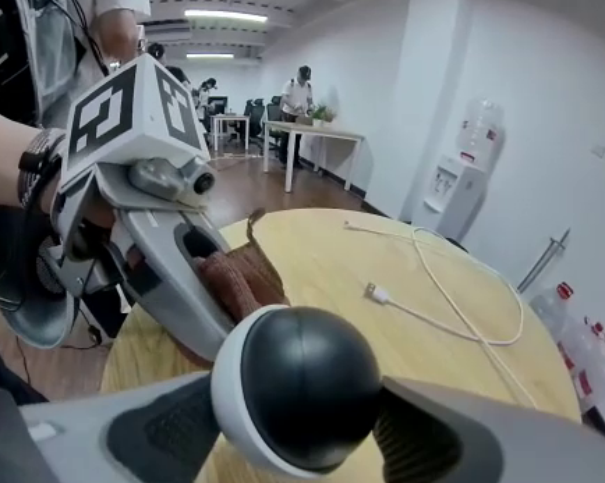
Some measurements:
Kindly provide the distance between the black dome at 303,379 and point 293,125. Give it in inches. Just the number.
106.9
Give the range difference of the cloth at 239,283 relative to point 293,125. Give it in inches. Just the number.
-89.3
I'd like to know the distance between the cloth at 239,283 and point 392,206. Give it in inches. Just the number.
83.7
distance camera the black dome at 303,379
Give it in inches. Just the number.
3.1
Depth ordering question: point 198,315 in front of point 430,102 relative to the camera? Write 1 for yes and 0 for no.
1
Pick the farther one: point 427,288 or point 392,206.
point 392,206
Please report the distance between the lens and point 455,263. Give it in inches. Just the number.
13.8
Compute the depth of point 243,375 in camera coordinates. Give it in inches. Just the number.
3.1
